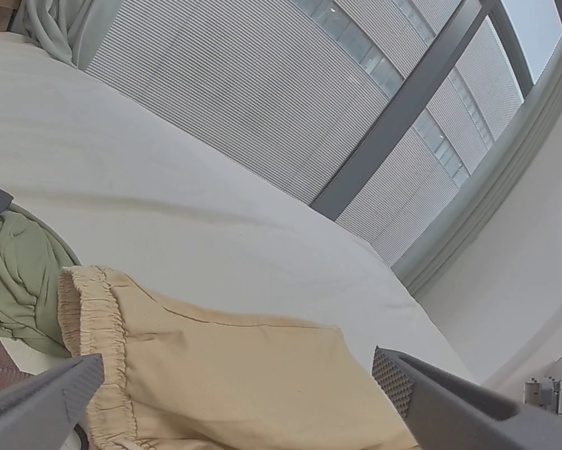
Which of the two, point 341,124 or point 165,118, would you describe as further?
point 341,124

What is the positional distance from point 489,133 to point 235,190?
1.821m

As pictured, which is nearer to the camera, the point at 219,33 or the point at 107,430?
the point at 107,430

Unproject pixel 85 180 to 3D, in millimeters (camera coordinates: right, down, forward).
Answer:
(-278, -63, 352)

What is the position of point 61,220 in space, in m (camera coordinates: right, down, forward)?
(-0.245, -0.003, 0.268)

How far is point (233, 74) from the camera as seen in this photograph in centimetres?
109.2

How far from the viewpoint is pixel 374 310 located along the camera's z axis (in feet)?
2.575

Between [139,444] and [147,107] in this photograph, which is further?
[147,107]

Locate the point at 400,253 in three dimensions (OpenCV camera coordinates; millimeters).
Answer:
(812, 192, 1928)

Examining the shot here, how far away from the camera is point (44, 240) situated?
0.639ft

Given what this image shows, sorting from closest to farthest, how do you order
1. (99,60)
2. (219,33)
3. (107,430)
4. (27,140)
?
(107,430), (27,140), (99,60), (219,33)

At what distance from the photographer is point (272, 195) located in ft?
3.547

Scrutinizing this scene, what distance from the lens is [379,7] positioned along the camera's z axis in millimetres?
1133

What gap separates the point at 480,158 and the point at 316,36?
1.406 metres

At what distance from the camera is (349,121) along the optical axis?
56.04 inches

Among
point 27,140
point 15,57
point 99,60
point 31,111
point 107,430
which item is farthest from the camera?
point 99,60

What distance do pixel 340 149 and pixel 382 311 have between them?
93.5cm

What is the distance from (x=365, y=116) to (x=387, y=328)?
109.6cm

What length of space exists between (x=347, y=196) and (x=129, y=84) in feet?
3.756

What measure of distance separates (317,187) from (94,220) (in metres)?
1.356

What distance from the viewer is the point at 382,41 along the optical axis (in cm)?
123.4

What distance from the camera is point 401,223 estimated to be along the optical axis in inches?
70.11

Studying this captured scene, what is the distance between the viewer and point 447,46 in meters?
1.270
